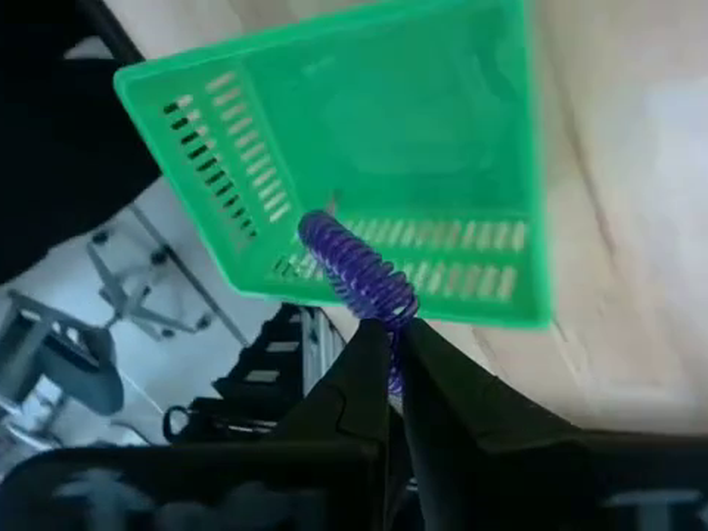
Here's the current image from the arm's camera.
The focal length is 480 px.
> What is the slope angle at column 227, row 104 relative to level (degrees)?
80 degrees.
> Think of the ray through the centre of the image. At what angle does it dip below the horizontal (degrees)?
41 degrees.
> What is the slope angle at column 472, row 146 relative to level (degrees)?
0 degrees.
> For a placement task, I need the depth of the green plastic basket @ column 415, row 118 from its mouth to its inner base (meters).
0.054 m.
